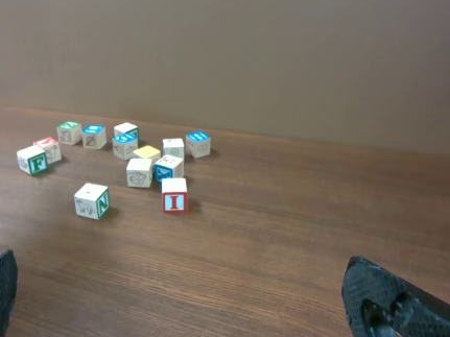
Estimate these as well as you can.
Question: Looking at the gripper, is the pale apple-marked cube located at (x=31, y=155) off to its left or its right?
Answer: left

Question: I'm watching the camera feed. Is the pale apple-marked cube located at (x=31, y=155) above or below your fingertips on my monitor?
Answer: above

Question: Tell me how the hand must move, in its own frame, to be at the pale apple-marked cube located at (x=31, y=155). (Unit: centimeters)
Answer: left: 21.8, down: 14.2, forward: 36.6

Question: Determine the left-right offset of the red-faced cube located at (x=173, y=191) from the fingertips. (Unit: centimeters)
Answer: left: 1.0

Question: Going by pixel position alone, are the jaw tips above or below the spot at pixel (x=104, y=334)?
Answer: above

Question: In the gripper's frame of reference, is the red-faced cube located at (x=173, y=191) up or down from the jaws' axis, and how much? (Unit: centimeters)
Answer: down: 14.3

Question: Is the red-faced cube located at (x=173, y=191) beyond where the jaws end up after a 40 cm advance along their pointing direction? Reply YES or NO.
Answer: NO

